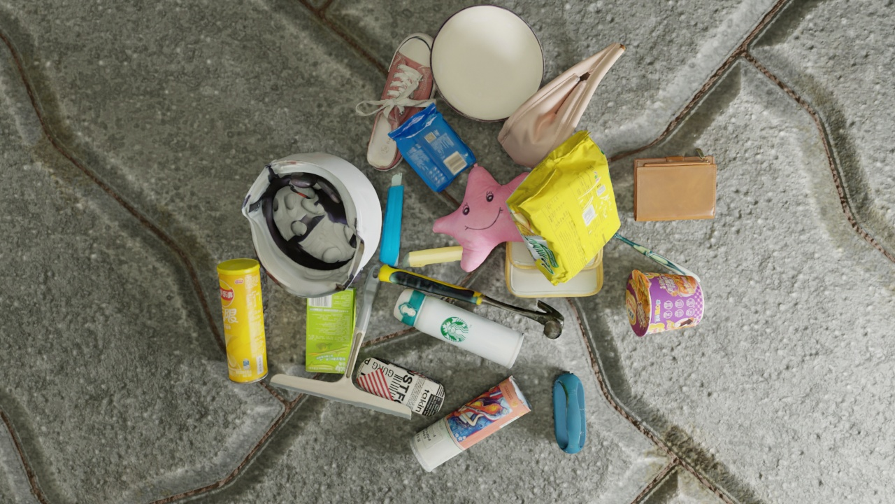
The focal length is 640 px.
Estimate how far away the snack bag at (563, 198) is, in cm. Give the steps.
Edge pixels: (520, 233), (608, 165)
True span across the line of sight ≈ 16.7 cm
Apparent span = sqrt((608 - 520)^2 + (233 - 165)^2) = 111 px
Depth = focal length * true span / apparent span = 640 * 16.7 / 111 = 96.3 cm
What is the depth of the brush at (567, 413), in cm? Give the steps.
Edge pixels: (567, 372), (571, 454)
True span across the line of sight ≈ 14.2 cm
Apparent span = sqrt((571 - 567)^2 + (454 - 372)^2) = 82 px
Depth = focal length * true span / apparent span = 640 * 14.2 / 82 = 110.8 cm
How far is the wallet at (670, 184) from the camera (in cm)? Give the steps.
Edge pixels: (633, 188), (716, 188)
True span across the line of sight ≈ 13.7 cm
Apparent span = 716 - 633 = 83 px
Depth = focal length * true span / apparent span = 640 * 13.7 / 83 = 105.6 cm
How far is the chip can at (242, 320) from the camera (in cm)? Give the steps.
Edge pixels: (237, 258), (247, 382)
True span across the line of sight ≈ 21.9 cm
Apparent span = sqrt((247 - 237)^2 + (382 - 258)^2) = 124 px
Depth = focal length * true span / apparent span = 640 * 21.9 / 124 = 113.0 cm
